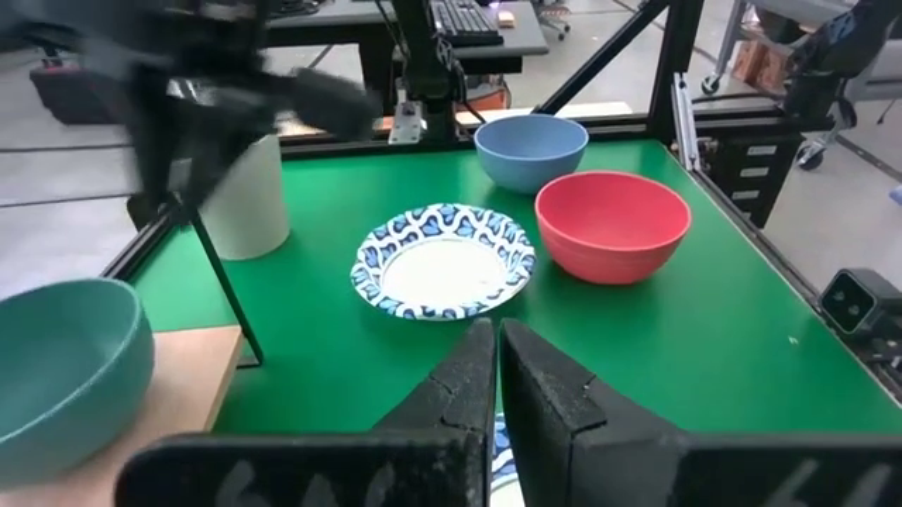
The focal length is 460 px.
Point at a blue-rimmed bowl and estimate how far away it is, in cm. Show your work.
Pixel: (446, 259)
Endpoints: (354, 261), (534, 261)
Size in pixels = 534 - 354 = 180 px
Physical size ≈ 17.9 cm
Depth = focal length · physical size / size in pixels = 460 · 17.9 / 180 = 45.7 cm
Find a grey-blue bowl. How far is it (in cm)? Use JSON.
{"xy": [76, 338], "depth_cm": 34.2}
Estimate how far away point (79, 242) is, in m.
2.302
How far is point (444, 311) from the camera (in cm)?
39.5
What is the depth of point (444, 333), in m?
0.433
